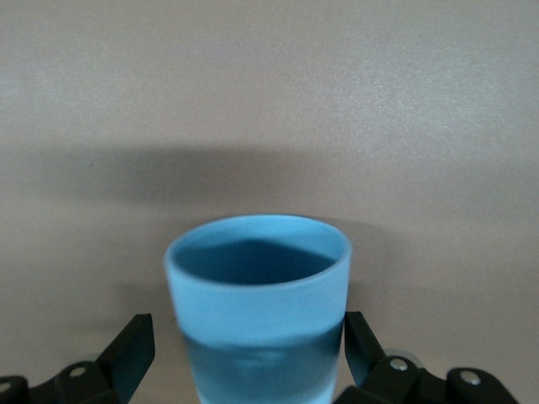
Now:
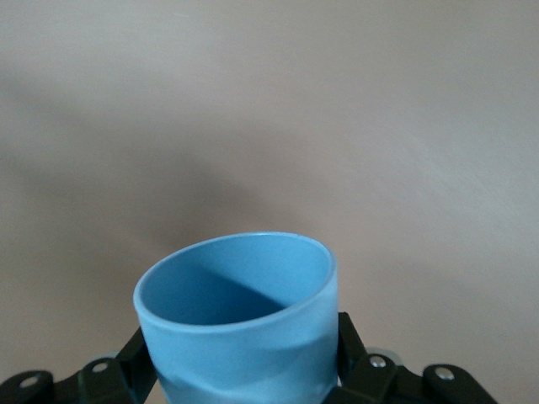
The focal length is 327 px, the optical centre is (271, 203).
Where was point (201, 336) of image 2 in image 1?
moved
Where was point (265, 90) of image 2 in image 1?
out of view
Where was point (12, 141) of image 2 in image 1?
out of view
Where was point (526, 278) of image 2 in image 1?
[258, 89]
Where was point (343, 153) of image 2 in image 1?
out of view
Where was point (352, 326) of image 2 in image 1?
on the gripper
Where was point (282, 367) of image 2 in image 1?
moved
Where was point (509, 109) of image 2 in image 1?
out of view
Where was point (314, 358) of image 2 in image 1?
moved
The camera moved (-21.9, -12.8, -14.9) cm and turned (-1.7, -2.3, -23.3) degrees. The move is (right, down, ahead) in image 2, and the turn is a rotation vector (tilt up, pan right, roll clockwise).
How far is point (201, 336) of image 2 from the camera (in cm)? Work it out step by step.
Same point in image 1: it moved, so can't triangulate
Estimated depth ≈ 9.9 cm
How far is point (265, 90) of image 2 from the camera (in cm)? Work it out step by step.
Same point in image 1: out of view, so can't triangulate
Estimated depth ≈ 31.8 cm
